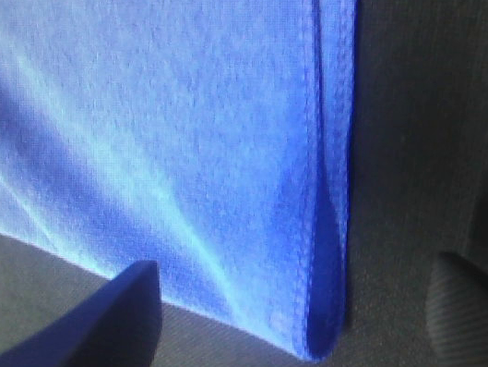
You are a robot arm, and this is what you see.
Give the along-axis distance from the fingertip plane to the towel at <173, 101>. About 66mm.
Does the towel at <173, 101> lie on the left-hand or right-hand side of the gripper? Left.
